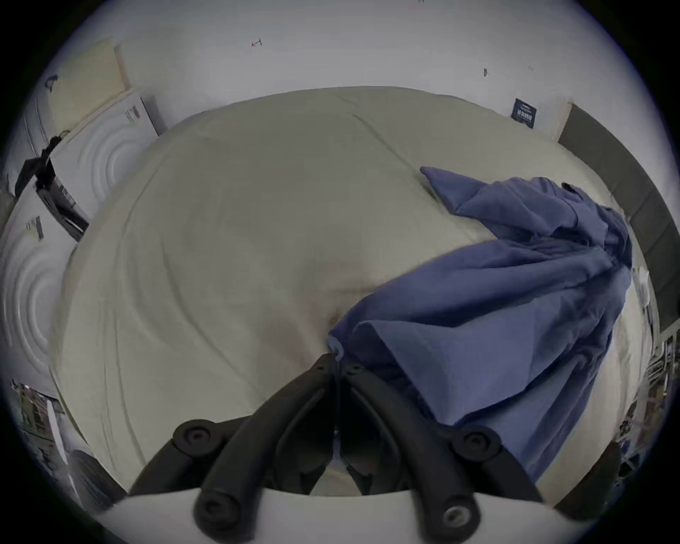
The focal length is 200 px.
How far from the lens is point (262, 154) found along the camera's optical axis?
0.232 m

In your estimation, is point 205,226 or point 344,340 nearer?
point 344,340

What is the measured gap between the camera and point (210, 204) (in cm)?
18.6

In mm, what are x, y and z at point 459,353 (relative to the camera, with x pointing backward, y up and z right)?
(-96, -46, 69)

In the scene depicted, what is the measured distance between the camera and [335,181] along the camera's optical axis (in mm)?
189

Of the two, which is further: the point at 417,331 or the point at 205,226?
the point at 205,226

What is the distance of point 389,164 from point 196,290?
9.04 inches

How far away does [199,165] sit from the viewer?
0.244m

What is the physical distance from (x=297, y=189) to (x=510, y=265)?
20.7 cm

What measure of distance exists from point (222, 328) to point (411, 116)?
45.8 centimetres

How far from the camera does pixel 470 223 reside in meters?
0.158

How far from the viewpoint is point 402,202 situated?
171 millimetres

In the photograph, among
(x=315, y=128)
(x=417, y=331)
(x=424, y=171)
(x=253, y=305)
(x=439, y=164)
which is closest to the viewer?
(x=417, y=331)

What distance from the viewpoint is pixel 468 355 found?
3.79 inches

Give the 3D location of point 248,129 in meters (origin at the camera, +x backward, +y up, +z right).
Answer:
(-0.301, 0.280, -0.179)

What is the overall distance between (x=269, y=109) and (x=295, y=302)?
0.535 metres

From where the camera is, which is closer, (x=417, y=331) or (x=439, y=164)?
(x=417, y=331)

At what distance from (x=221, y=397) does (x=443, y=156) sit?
34.4cm

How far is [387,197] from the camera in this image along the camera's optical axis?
174 mm

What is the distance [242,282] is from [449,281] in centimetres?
15.0

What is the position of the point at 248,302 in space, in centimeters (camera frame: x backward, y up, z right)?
(-13.1, -2.1, -6.5)

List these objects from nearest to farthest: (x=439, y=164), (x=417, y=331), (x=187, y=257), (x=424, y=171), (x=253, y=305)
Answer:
(x=417, y=331)
(x=253, y=305)
(x=187, y=257)
(x=424, y=171)
(x=439, y=164)

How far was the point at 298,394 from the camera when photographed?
0.071 m
